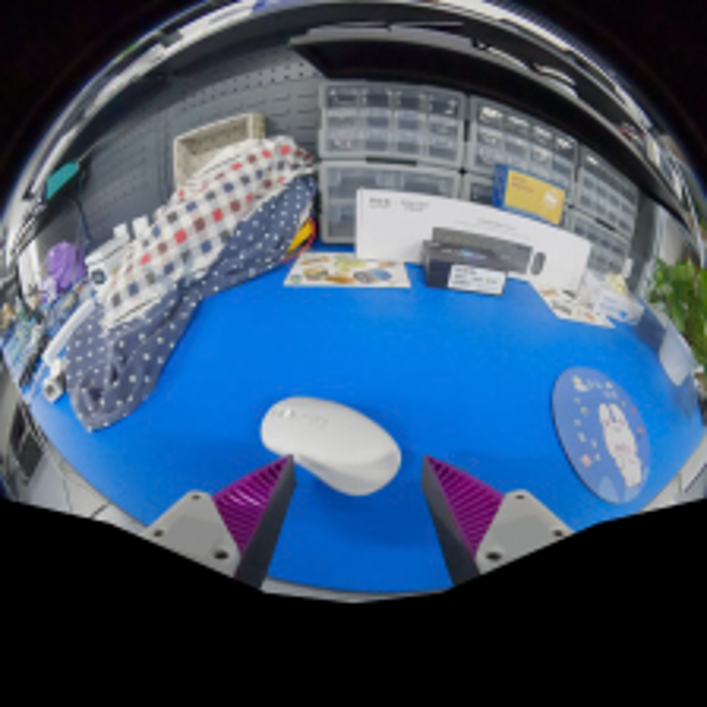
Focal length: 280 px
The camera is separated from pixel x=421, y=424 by 0.246 m.
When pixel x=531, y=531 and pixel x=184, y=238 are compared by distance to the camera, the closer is pixel x=531, y=531.
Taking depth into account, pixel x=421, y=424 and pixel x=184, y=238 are 0.415 m apart.
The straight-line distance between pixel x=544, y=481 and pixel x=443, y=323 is 0.245 m.
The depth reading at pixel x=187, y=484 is 0.187 m.
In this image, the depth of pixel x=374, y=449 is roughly 0.195 m.
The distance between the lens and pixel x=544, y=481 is 0.189 m.
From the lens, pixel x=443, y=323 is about 0.366 m away.
